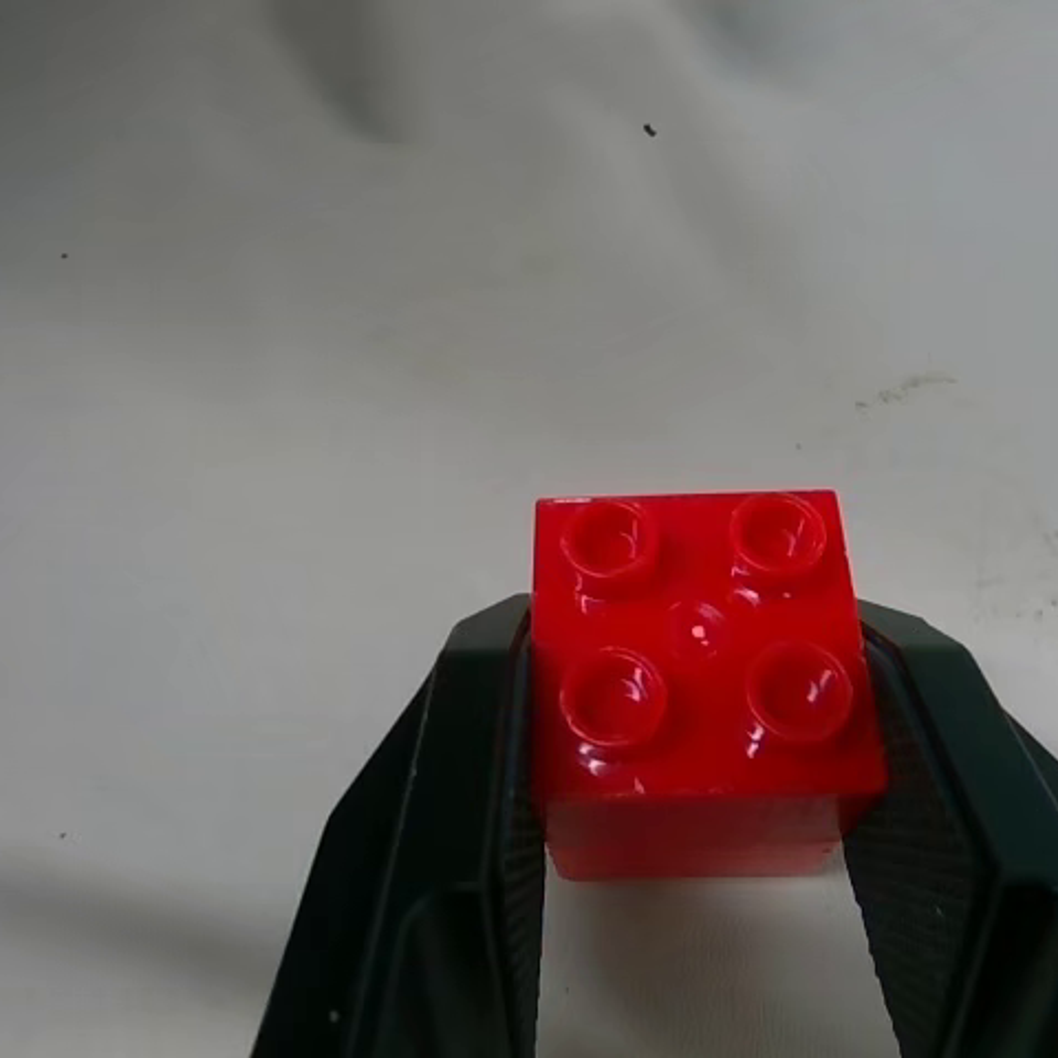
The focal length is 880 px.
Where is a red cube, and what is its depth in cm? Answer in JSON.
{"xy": [706, 732], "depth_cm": 7.5}
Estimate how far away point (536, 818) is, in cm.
7.6
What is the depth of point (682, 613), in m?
0.08
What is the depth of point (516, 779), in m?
0.07
